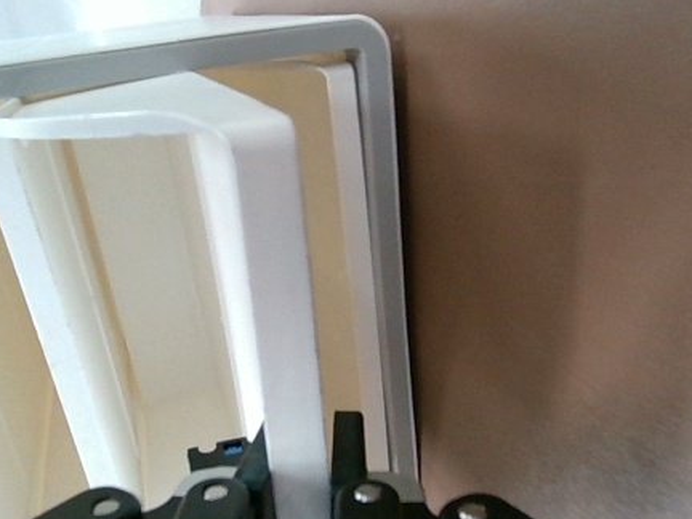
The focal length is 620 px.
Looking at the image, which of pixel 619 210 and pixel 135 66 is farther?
pixel 135 66

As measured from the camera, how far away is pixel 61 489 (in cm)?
38.9

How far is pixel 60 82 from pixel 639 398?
207 millimetres

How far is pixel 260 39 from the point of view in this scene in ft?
0.762

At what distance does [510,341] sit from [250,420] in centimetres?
12.5

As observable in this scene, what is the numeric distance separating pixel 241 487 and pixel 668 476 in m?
0.117

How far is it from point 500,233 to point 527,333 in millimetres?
36

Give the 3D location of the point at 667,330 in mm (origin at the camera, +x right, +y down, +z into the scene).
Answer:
(81, 18, 157)

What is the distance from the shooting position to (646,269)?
0.158 metres

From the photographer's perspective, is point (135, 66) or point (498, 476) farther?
point (498, 476)

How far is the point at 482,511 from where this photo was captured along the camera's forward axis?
111 millimetres

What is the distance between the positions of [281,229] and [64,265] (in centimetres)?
17.7

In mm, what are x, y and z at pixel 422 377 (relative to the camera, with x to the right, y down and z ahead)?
(38, 59, 314)

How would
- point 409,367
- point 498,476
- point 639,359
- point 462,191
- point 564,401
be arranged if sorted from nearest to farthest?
point 639,359 < point 564,401 < point 462,191 < point 498,476 < point 409,367

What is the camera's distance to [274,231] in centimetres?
11.8

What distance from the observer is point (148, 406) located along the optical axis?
1.529 ft

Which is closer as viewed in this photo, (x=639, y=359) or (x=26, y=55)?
(x=639, y=359)

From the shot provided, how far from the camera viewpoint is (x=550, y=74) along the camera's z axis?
0.576 ft

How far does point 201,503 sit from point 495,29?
0.161m

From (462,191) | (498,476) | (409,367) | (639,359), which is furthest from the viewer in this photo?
(409,367)

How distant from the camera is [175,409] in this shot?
47.7 cm

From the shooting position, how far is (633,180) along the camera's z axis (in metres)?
0.155

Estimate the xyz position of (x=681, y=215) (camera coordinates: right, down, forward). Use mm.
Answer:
(79, -10, 144)
